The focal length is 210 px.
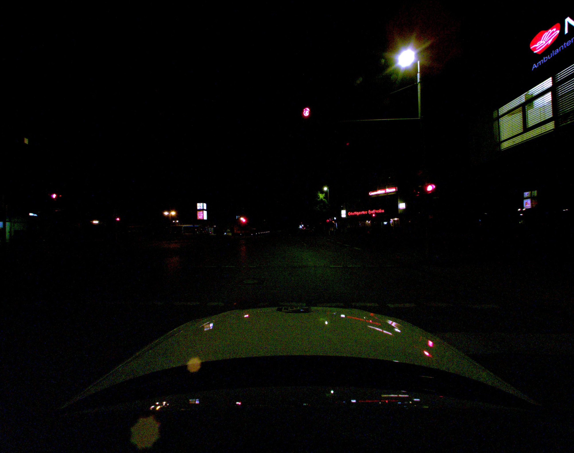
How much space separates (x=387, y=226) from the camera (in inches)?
1445

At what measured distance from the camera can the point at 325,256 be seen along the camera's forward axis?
433 inches

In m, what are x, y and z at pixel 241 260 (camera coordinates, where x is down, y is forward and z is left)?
(1.63, 9.99, 2.28)

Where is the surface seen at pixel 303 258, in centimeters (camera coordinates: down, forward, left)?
(159, 1046, -63)

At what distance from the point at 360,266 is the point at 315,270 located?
1.94 m

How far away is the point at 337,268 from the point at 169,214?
28182 mm

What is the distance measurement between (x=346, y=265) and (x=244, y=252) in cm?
718

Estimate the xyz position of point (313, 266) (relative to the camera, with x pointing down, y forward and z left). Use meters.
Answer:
(1.56, 8.22, -0.87)

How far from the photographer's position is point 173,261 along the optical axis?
10.4 meters

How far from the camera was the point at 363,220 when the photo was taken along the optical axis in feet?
142

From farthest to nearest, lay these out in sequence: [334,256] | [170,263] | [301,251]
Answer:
[301,251], [334,256], [170,263]

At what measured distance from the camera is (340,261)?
9518 mm

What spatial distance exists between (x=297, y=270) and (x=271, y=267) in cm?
113

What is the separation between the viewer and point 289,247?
16075mm

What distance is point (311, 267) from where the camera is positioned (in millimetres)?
8014

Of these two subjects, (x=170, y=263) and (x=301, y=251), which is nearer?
(x=170, y=263)

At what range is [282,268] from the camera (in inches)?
308

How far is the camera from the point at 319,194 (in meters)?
38.0

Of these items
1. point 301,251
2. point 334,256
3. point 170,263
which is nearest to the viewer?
point 170,263

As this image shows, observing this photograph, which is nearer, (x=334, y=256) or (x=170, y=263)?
(x=170, y=263)

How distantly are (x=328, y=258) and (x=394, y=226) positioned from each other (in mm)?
31200

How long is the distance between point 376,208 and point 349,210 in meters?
5.51
